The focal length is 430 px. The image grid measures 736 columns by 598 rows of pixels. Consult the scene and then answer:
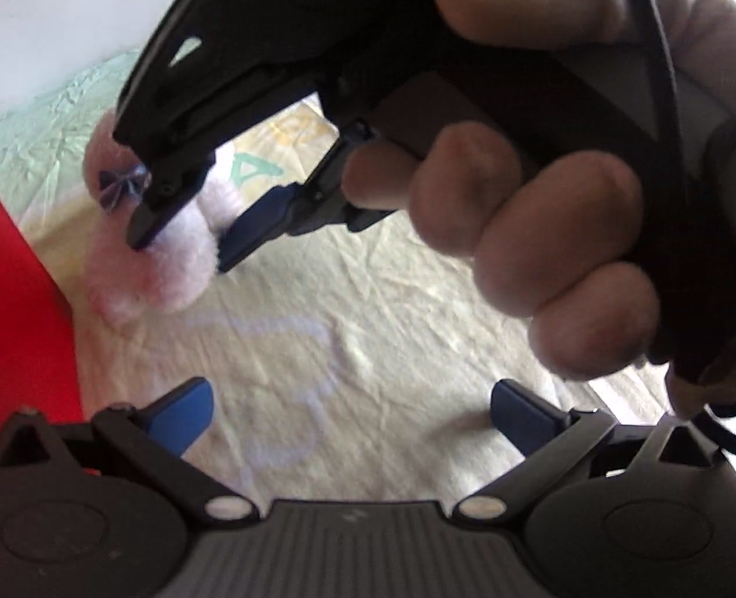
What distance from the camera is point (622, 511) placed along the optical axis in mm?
54

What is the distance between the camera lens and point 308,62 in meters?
0.099

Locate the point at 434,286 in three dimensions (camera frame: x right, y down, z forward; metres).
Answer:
(0.029, -0.005, 0.186)

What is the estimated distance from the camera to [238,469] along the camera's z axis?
141mm

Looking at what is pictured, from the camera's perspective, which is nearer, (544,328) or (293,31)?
(544,328)

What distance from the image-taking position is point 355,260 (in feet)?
0.643

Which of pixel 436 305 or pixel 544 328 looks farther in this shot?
pixel 436 305

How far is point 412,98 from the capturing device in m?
0.097

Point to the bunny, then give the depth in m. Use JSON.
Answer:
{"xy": [158, 280], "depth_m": 0.157}

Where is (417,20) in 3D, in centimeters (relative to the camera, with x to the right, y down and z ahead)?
(1.2, -6.5, 8.6)

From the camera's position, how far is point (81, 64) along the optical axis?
1.288ft

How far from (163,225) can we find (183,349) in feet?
0.182

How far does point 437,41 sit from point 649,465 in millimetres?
102

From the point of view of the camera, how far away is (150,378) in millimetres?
162

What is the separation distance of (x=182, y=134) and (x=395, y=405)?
115 millimetres

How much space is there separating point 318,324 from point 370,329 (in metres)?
0.022

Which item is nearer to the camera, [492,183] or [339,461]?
[492,183]

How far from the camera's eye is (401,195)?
0.102m
